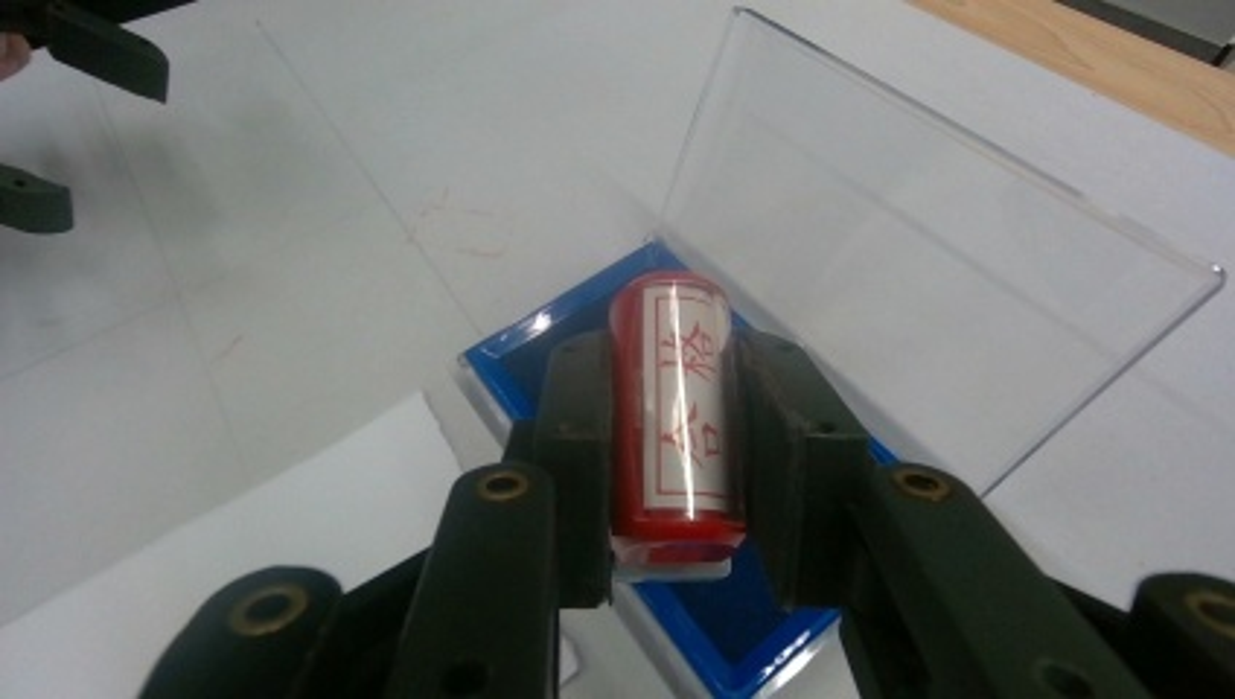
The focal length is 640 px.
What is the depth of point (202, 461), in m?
0.214
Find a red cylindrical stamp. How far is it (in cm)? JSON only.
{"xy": [671, 327], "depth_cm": 9.5}
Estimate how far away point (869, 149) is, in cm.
18.4
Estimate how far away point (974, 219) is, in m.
0.177
